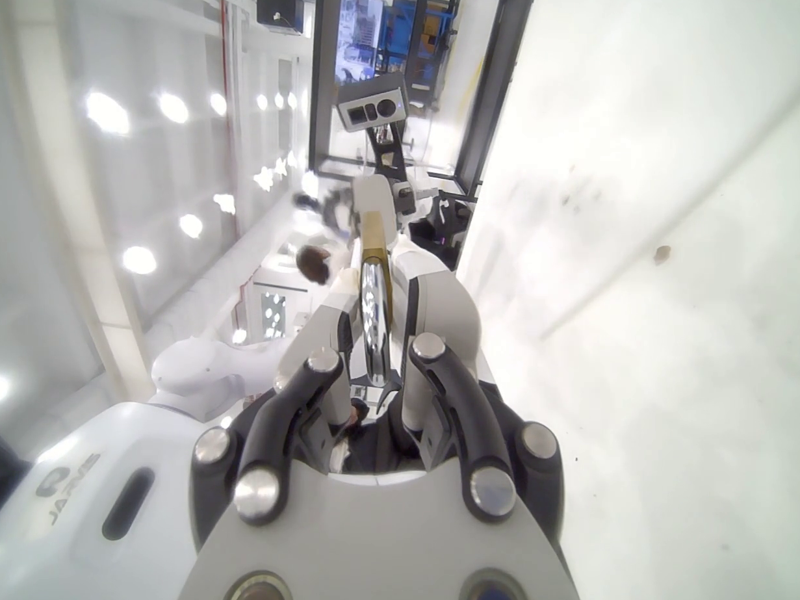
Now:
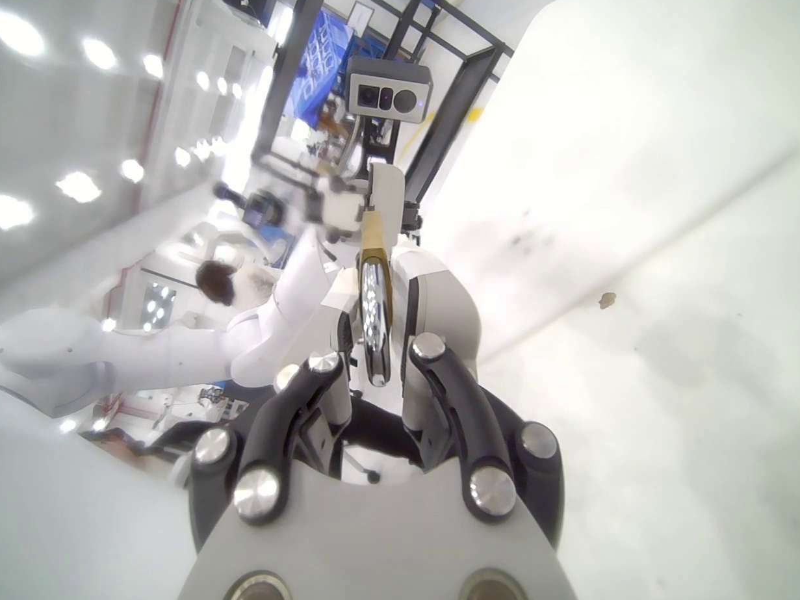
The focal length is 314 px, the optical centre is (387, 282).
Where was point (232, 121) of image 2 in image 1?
[295, 131]
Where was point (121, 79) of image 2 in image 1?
[197, 124]
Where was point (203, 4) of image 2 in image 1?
[243, 31]
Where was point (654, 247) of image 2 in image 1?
[707, 187]
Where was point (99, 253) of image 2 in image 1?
[218, 276]
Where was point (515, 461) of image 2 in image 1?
on the gripper
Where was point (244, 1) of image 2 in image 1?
[275, 15]
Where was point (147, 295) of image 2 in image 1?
[264, 304]
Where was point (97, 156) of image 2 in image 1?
[196, 197]
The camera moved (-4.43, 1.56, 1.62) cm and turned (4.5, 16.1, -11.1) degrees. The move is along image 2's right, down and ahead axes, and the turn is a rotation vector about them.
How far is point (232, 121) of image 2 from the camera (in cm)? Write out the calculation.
Match in image 1: (295, 131)
Lens distortion: small
With the camera's turn undone = (295, 131) rotated by (-4.5, -16.1, 11.1) degrees = (227, 120)
Disparity in x = 227 − 232 = -5 px, too small to triangulate
Estimated depth ≈ 476.0 cm
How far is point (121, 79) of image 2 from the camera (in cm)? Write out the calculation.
Match in image 1: (197, 124)
Lens distortion: too large to triangulate
Estimated depth ≈ 335.0 cm
